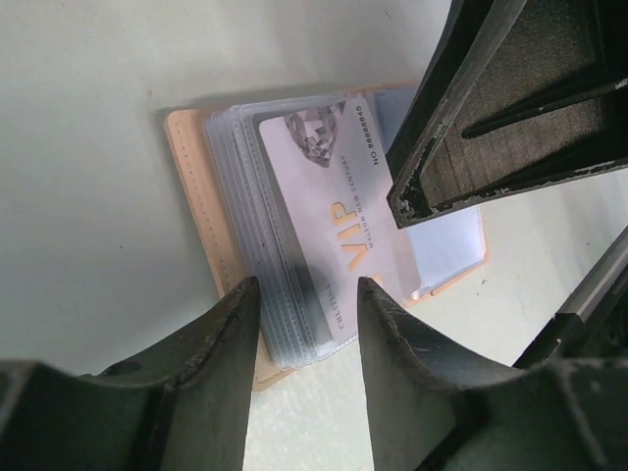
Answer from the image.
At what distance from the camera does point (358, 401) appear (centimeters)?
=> 18.4 cm from the camera.
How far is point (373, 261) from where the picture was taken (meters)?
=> It's roughly 0.173 m from the lens.
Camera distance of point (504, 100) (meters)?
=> 0.131 m.
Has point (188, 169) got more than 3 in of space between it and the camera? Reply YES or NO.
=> YES.
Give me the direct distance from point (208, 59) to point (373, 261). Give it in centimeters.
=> approx 10.2 cm
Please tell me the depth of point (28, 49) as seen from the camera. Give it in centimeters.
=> Roughly 12.8 cm.
